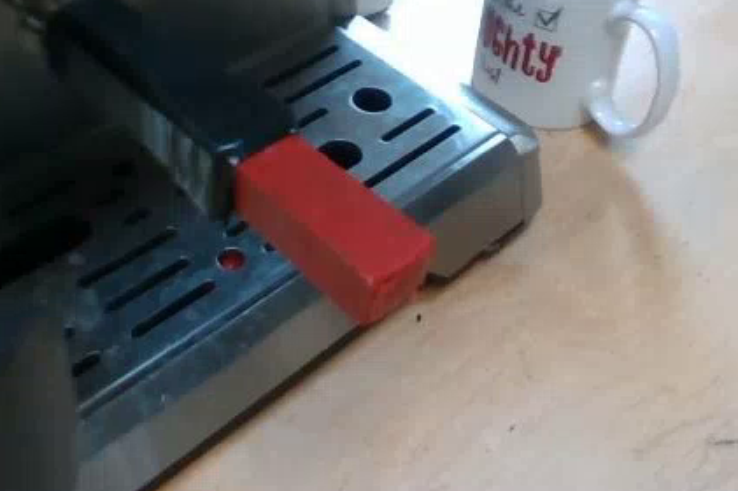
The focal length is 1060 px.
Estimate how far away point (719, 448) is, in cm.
43.2
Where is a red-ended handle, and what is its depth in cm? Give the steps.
Position in the image: (351, 244)
Opposite edges: (241, 163), (413, 292)
Size in pixels = √((413 - 241)² + (292 - 163)²) = 215 px
Real size ≈ 4.9 cm
Depth = focal length · real size / size in pixels = 1060 · 4.9 / 215 = 24.2 cm
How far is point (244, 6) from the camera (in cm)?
48.0
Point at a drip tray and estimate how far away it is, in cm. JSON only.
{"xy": [191, 320], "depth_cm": 38.1}
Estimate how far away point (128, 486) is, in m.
0.360
